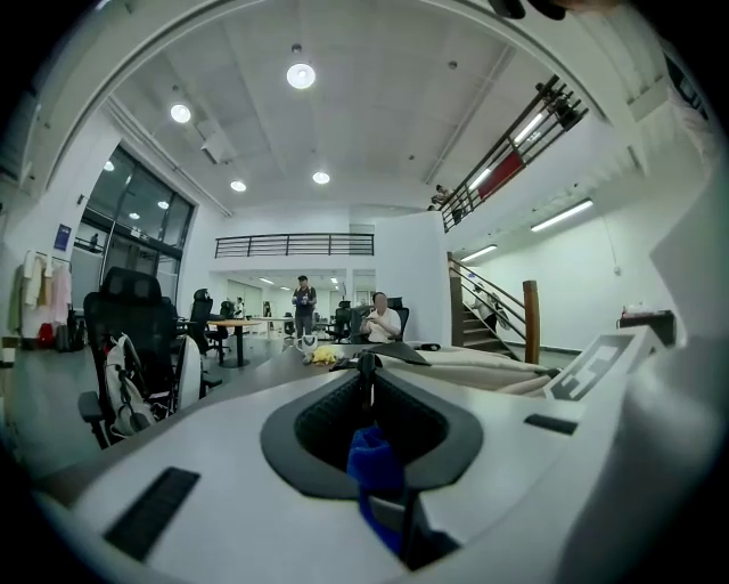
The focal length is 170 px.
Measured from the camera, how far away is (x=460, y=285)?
65.79 inches

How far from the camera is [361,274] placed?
5.95 m

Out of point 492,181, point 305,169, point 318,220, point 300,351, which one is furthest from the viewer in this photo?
point 318,220

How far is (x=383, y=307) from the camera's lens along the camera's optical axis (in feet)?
7.09

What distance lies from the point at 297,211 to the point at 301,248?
63.36 inches

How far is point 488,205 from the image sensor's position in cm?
291.8

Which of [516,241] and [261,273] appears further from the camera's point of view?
[261,273]

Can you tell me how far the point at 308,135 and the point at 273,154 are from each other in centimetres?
130.8

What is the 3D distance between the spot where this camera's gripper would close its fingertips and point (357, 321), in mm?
3119

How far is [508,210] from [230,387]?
405.4 cm

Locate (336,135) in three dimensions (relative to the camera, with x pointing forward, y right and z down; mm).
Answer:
(3959, -811, -4331)

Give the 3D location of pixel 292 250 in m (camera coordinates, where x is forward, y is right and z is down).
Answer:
(5.634, -2.521, -1.235)

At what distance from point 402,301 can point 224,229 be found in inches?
279.96

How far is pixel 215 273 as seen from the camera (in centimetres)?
519.8

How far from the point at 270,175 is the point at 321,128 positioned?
8.211 ft

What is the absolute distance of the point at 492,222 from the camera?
2.87m

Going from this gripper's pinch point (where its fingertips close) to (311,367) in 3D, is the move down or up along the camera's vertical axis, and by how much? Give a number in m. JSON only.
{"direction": "down", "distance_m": 0.262}

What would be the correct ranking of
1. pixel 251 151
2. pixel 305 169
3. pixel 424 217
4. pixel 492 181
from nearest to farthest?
pixel 424 217 → pixel 492 181 → pixel 251 151 → pixel 305 169

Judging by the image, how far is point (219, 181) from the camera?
4360 millimetres

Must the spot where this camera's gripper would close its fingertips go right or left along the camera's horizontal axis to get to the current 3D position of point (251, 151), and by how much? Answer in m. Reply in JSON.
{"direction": "left", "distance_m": 3.480}

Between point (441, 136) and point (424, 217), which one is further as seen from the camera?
point (441, 136)

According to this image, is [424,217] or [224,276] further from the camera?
[224,276]

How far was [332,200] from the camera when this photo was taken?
20.809 ft

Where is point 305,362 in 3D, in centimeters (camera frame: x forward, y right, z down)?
(65.2, -24.3, 31.4)

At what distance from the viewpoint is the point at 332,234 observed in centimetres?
590.7

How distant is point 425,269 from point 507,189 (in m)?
2.54

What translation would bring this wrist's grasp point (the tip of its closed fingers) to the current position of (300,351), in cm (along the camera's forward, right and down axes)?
(70.8, -34.0, 28.5)
